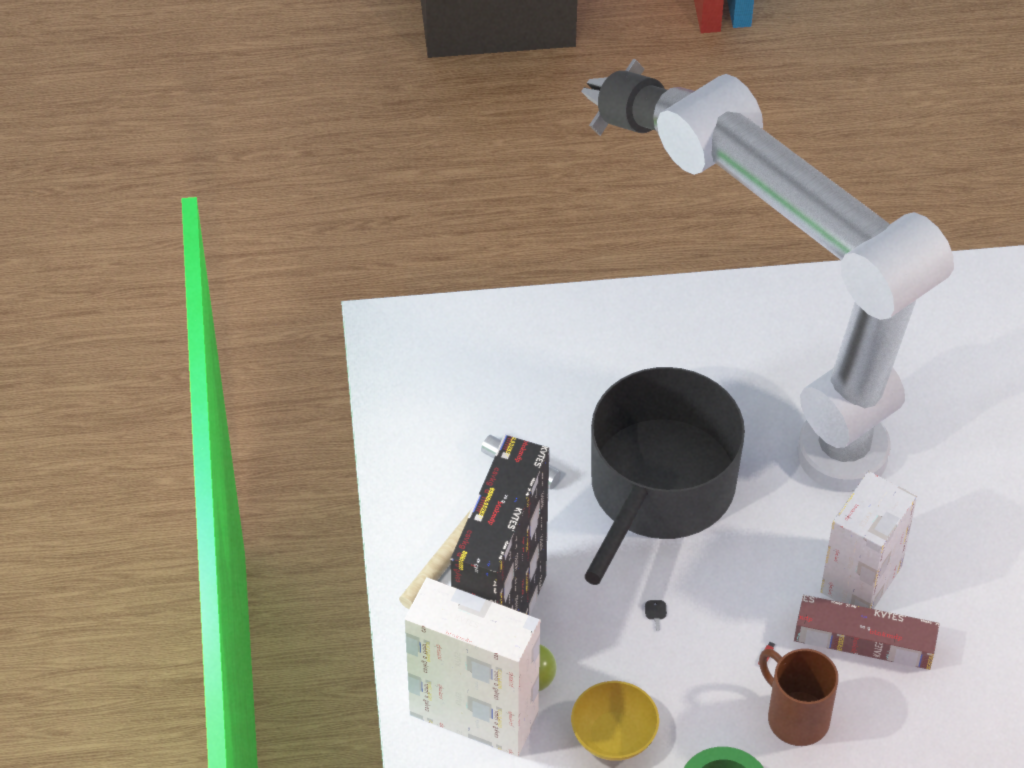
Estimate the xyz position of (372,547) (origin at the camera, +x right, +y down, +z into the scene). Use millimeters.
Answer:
(-183, 214, 3618)

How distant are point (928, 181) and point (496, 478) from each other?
1743 millimetres

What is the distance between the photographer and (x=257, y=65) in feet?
16.377

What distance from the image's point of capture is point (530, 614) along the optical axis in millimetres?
3557

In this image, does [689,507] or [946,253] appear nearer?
[946,253]

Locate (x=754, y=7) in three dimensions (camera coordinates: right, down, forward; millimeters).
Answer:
(446, -693, 5082)

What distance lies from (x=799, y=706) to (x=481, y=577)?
0.431 metres

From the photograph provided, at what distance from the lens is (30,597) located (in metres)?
4.318

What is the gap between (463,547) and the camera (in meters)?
3.271

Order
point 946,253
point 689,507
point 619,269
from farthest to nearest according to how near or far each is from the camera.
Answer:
point 619,269, point 689,507, point 946,253

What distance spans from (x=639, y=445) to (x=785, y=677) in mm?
424

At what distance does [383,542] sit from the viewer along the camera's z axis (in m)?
3.623

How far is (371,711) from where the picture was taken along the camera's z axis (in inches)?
165.32

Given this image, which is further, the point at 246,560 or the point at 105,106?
the point at 105,106

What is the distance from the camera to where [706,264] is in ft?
15.488

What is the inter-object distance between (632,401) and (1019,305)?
1.936 feet

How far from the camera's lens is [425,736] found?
345.1 centimetres

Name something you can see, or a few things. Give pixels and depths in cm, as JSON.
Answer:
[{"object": "bowl", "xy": [615, 720], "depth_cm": 346.1}]
